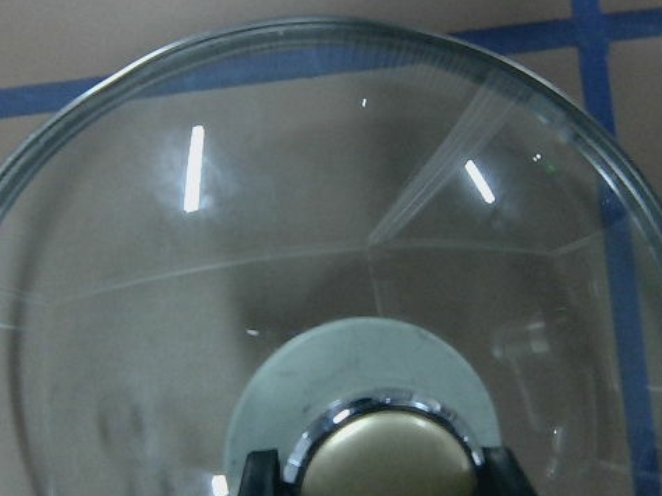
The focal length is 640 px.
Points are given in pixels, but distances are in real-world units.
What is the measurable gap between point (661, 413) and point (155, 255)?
0.638 feet

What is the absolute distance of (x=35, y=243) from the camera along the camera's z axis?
227 mm

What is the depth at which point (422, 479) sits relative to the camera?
0.143 m

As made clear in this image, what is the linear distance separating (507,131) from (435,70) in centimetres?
3.4

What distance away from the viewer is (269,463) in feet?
0.486

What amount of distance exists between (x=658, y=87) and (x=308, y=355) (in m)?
0.156

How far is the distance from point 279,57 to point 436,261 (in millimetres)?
92

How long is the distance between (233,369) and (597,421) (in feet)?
0.450

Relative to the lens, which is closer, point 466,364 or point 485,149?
point 466,364

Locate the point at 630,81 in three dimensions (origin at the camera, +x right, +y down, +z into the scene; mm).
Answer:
(104, -58, 225)

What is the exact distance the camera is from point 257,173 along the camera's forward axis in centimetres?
23.2

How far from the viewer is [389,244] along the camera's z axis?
0.769 feet

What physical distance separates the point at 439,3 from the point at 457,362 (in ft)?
0.405

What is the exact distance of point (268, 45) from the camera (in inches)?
8.85

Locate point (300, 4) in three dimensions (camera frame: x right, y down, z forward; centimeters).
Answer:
(-1.0, -8.3, 22.0)

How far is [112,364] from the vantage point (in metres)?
0.231

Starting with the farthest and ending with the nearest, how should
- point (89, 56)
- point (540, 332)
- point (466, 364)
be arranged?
1. point (540, 332)
2. point (89, 56)
3. point (466, 364)

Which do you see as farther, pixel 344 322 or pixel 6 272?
pixel 6 272

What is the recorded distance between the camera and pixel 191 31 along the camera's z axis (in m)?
0.219

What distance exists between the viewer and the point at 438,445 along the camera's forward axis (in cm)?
14.5

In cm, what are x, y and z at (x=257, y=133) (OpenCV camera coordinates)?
(-2.6, -4.1, 23.1)

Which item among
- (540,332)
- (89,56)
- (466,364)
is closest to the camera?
(466,364)
